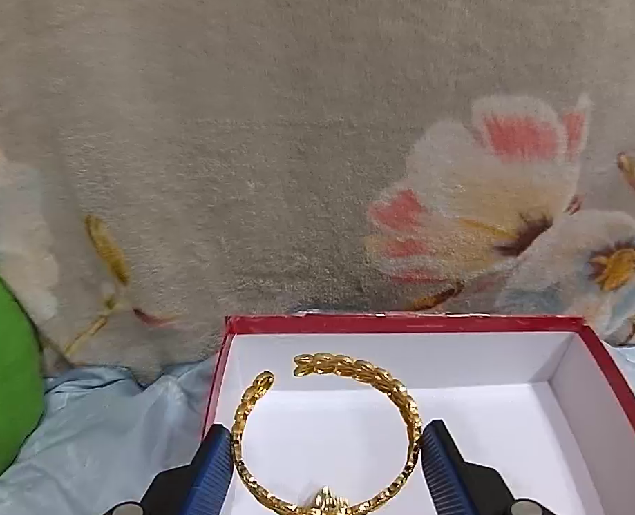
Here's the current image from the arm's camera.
How far does the camera sit from the point at (102, 467) (centimetres)? Just the number.
28.4
Report the depth value at the point at (62, 290). Answer in centimetres. Just the number.
34.7
How far is the point at (62, 290) away from the point at (106, 409) (centimetres)? Just the number.
12.0
Check whether the distance from the camera to the point at (106, 409) is below 64 cm.
Yes
Give me the range from the camera to the point at (560, 48). Answer in centimetres. Just the number.
24.4
